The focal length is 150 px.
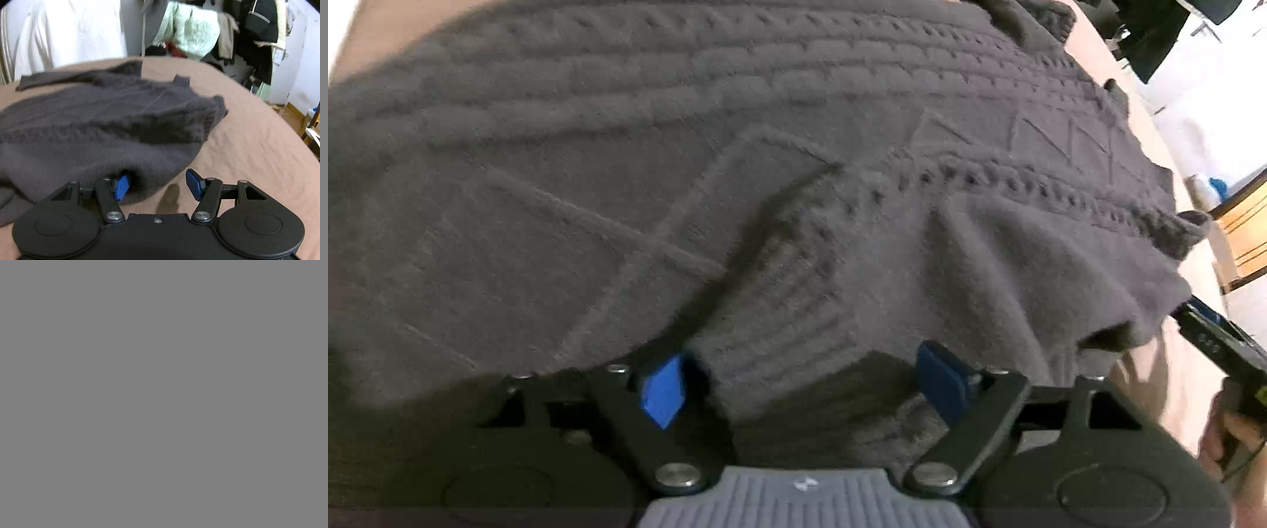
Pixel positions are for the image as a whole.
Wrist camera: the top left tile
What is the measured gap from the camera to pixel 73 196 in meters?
0.068

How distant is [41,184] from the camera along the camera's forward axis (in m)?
0.125

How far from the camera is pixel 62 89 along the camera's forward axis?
30.8cm

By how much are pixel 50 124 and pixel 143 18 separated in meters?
0.929

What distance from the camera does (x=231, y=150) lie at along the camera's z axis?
217 millimetres

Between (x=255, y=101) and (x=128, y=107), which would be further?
(x=255, y=101)

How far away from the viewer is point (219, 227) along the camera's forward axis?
0.049 metres

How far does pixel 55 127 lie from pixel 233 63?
116.5cm

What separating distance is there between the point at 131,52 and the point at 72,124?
0.861 m

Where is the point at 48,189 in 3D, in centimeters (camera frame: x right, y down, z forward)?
(-11.8, 5.4, 12.1)

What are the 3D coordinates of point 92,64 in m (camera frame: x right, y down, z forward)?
(-0.267, -0.306, 0.506)

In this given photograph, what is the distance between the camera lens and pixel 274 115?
322 mm

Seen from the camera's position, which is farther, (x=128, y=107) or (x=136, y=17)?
(x=136, y=17)

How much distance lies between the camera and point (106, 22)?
62.6 centimetres

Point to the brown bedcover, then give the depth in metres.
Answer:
[250,140], 0.236 metres

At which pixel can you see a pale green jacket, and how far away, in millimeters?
(192, 34), 806 millimeters

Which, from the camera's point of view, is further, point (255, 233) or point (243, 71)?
point (243, 71)

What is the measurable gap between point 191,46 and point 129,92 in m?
0.826

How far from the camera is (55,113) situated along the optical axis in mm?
244
